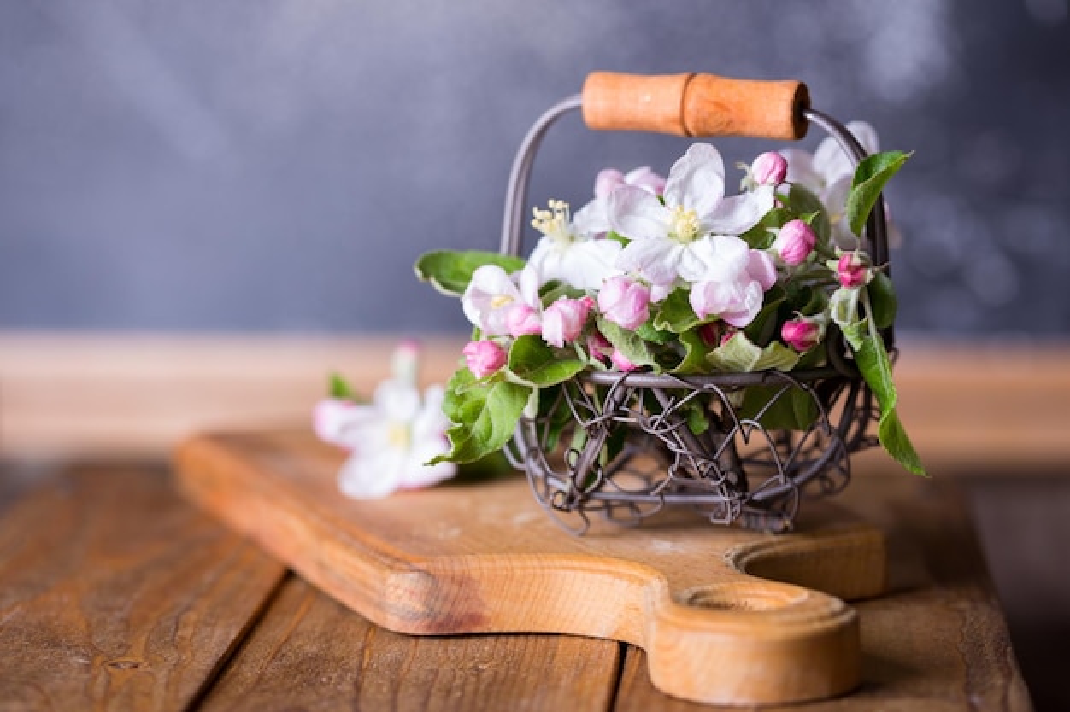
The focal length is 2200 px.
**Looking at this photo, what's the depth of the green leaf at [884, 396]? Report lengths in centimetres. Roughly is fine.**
60 cm

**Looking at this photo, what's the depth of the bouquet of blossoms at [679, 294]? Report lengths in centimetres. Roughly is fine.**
60 cm

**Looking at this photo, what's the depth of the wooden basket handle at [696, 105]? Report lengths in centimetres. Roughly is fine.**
64 cm

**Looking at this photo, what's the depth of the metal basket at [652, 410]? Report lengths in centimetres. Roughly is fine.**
65 cm

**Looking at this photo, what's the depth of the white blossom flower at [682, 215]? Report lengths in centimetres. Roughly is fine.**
60 cm

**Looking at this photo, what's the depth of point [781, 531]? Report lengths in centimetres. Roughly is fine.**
66 cm

